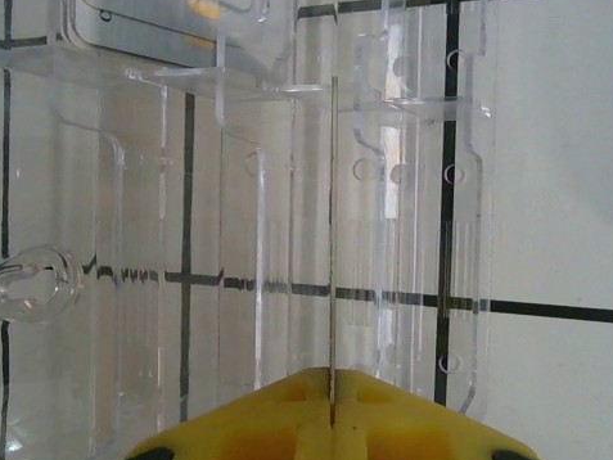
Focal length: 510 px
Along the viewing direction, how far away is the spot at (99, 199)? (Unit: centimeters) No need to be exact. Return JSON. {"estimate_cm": 22}
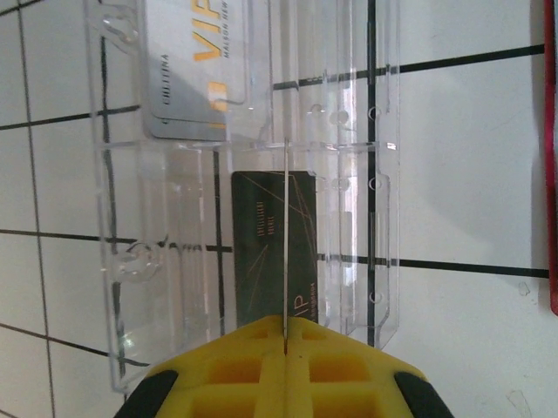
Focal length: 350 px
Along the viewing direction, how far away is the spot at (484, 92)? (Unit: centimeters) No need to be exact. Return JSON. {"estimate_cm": 16}
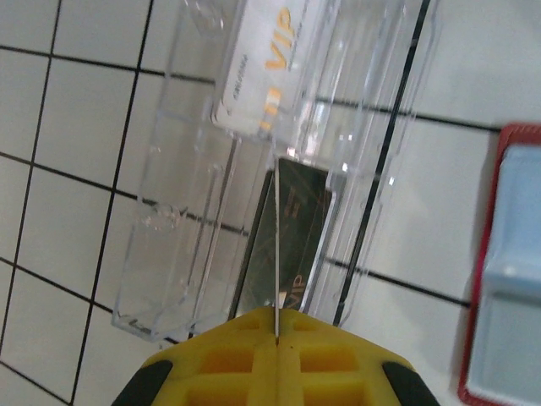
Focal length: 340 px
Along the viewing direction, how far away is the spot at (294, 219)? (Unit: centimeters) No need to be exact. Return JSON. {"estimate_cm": 17}
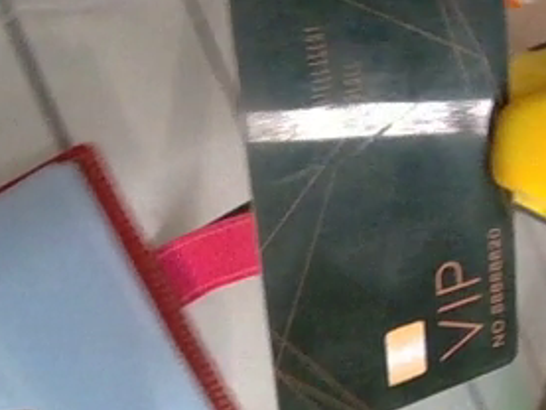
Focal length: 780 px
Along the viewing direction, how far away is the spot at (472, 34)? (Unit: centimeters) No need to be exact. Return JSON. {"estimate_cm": 14}
